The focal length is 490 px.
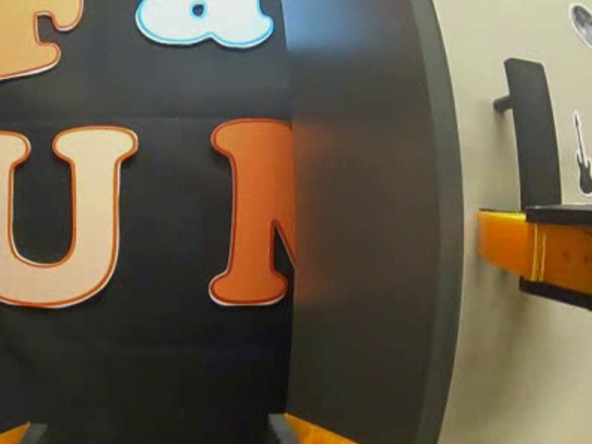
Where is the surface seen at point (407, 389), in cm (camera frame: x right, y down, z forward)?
(7.9, 12.2, 29.6)

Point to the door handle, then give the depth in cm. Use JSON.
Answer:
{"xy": [536, 130], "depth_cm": 25.0}

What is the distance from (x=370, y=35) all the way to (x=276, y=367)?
54.4cm

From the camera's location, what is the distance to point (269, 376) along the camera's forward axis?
2.282ft

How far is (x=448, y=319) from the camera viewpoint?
0.28 metres

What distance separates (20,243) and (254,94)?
439mm

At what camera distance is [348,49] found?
39.2cm

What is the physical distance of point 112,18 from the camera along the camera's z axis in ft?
2.21

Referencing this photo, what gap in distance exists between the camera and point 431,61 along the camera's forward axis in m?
0.28

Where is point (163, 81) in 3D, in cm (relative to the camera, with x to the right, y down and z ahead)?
(-19.4, -24.5, 68.7)

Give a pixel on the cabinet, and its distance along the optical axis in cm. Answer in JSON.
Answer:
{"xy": [364, 163], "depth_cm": 38.3}

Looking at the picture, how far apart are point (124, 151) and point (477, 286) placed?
0.55m

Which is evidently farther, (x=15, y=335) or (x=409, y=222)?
(x=15, y=335)

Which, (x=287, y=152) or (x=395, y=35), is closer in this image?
(x=395, y=35)

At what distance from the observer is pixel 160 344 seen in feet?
2.18

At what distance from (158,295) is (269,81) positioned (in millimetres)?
407

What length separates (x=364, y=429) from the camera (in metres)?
0.35

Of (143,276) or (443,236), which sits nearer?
(443,236)

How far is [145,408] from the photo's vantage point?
2.165ft
